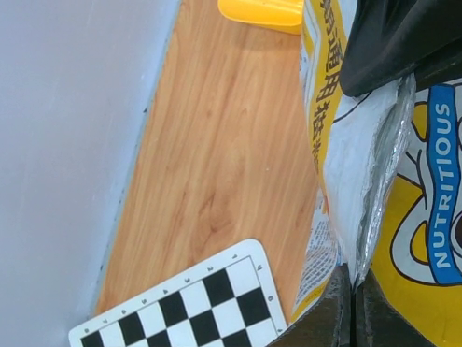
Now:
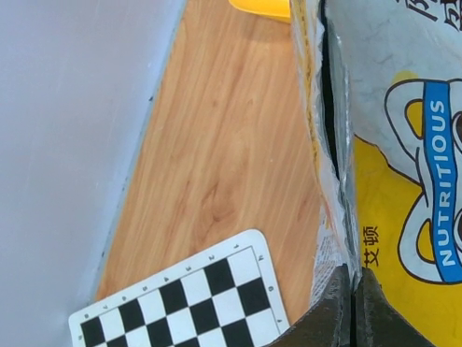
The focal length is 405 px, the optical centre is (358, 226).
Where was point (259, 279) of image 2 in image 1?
[259, 289]
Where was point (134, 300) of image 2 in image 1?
[134, 314]
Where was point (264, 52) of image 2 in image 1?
[257, 61]
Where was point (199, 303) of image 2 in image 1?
[199, 315]
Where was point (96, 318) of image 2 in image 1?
[96, 332]
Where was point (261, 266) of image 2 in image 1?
[260, 275]
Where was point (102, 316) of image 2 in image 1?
[102, 330]
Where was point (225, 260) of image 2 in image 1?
[224, 271]
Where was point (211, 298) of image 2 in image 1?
[211, 310]
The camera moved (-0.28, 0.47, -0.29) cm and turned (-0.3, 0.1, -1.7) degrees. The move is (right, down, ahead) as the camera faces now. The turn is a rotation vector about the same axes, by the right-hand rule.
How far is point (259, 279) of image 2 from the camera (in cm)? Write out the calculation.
Same point in image 1: (259, 289)
Lens distortion: small
With the camera's turn undone = (259, 289) rotated by (0.3, -0.1, 1.7) degrees = (257, 284)
Disparity in y = 284 − 279 = 5 px, too small to triangulate
Estimated depth ≈ 46.2 cm
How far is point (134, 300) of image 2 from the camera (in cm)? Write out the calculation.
Same point in image 1: (134, 314)
Lens distortion: small
With the camera's turn undone = (134, 314) rotated by (0.3, -0.1, 1.7) degrees = (131, 305)
Disparity in y = 305 − 300 = 5 px, too small to triangulate
Estimated depth ≈ 52.4 cm
